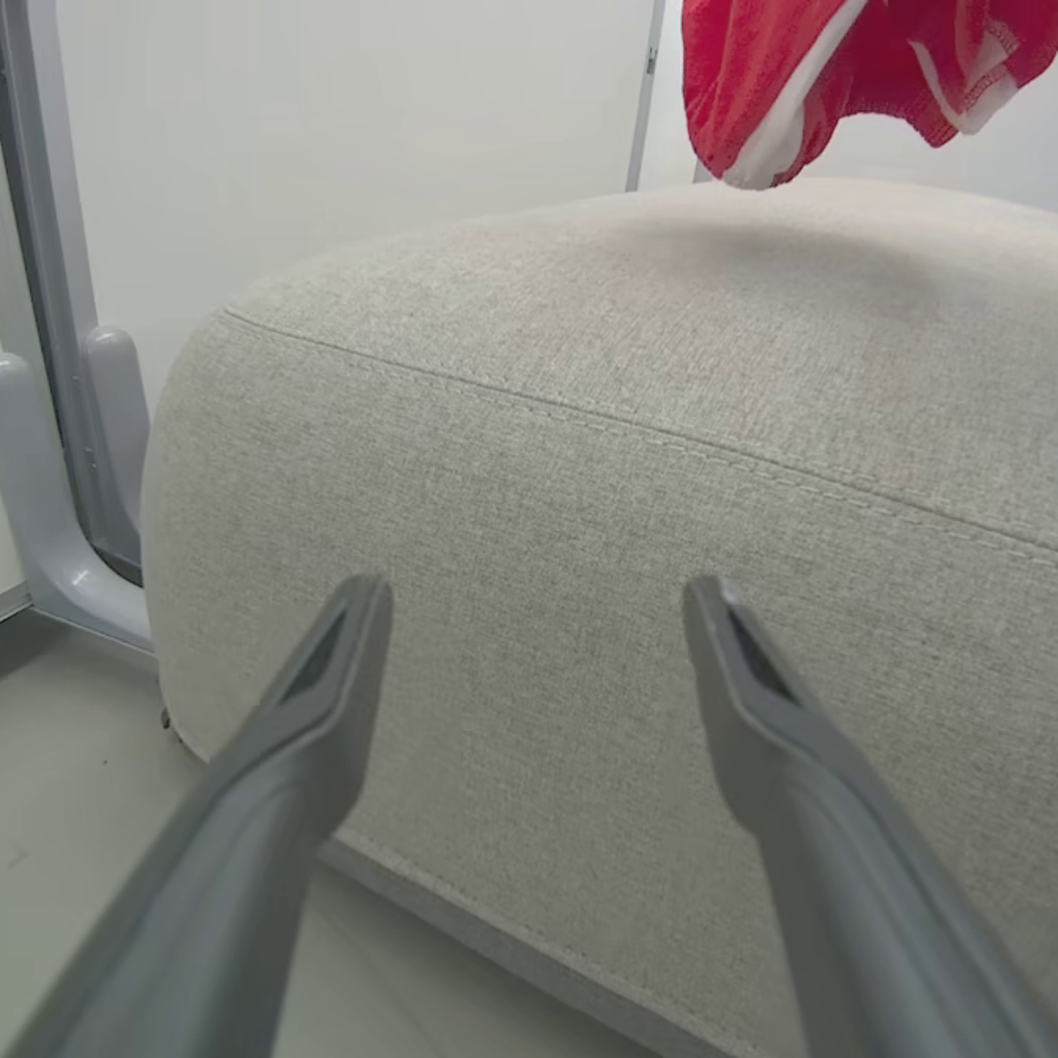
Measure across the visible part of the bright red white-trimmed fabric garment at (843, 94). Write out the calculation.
Actual size ~ 12.4 cm
Endpoints: (685, 94), (1011, 94)
Size in the image = 1011 - 685 = 326 px
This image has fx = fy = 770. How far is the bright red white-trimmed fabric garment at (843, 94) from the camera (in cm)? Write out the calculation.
Depth = focal length * actual size / size in the image = 770 * 12.4 / 326 = 29.3 cm
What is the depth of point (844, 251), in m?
0.35
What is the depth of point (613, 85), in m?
1.22
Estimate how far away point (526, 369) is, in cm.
26.1
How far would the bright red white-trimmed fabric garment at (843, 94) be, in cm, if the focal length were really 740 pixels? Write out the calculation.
Depth = focal length * actual size / size in the image = 740 * 12.4 / 326 = 28.1 cm
